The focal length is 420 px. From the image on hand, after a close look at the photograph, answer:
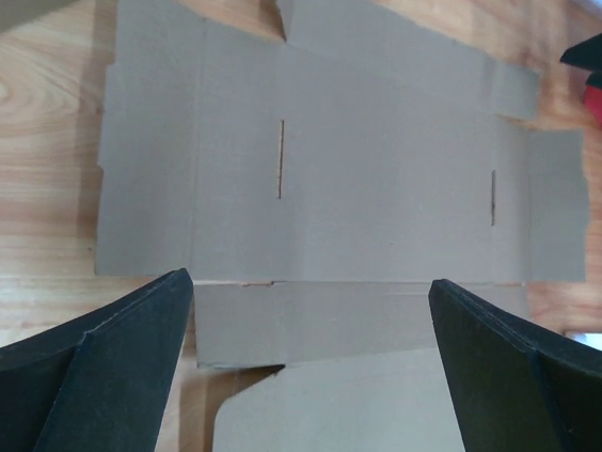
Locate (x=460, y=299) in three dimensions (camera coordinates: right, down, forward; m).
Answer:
(0.046, 0.021, 0.119)

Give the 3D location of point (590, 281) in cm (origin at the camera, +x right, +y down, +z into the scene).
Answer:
(38.9, 7.4, 54.3)

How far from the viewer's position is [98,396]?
8.8 centimetres

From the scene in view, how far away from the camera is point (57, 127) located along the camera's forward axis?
0.789 ft

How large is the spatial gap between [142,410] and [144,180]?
7.08 inches

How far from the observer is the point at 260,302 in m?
0.296

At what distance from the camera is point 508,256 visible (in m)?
0.450

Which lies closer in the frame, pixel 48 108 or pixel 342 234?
pixel 48 108

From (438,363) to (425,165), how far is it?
0.186 meters

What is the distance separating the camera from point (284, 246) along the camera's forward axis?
1.018ft

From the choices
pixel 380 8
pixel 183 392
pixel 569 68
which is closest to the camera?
pixel 183 392

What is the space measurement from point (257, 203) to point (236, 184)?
0.068 feet

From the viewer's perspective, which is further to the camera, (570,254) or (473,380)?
(570,254)

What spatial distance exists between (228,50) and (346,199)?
142 millimetres

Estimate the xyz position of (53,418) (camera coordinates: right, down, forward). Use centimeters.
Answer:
(-4.4, 3.4, 7.3)

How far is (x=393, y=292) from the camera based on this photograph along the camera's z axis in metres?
0.360

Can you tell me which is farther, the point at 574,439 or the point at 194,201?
the point at 194,201

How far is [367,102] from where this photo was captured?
1.182 ft

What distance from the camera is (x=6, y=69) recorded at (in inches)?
9.05

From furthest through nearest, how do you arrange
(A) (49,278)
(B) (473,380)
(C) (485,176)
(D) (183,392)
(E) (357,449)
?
1. (C) (485,176)
2. (E) (357,449)
3. (D) (183,392)
4. (A) (49,278)
5. (B) (473,380)

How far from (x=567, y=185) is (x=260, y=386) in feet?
1.367

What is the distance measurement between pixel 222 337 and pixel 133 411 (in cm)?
17.2

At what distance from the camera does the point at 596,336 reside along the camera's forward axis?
0.519 meters
